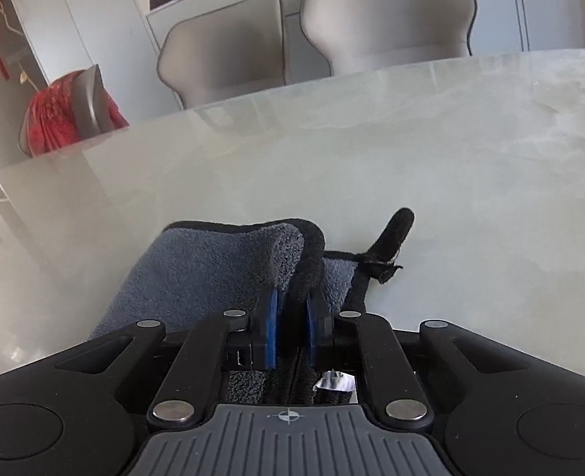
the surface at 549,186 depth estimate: 20.4 cm.
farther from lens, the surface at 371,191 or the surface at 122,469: The surface at 371,191.
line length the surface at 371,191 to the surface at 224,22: 99.0 cm.
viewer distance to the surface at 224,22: 101.5 cm.
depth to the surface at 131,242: 31.7 cm.
